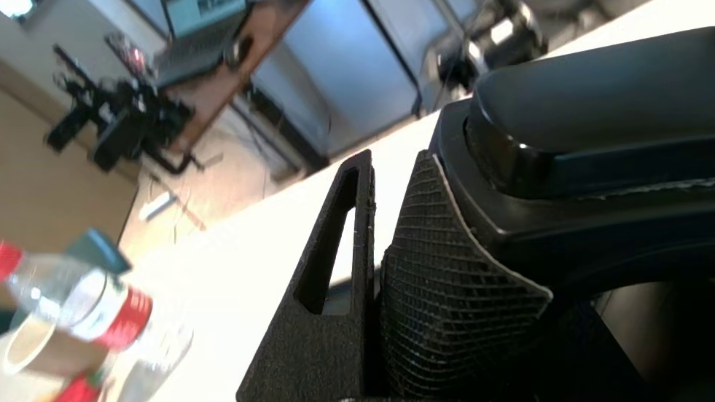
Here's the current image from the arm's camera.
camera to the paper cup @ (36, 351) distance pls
Around 52.7 centimeters.

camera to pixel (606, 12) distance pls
Around 151.3 centimeters.

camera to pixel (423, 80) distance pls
Around 179.0 centimeters.

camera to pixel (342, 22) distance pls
Around 166.3 centimeters.

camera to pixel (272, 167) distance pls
Around 214.1 centimeters.

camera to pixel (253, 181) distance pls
Around 232.3 centimeters.

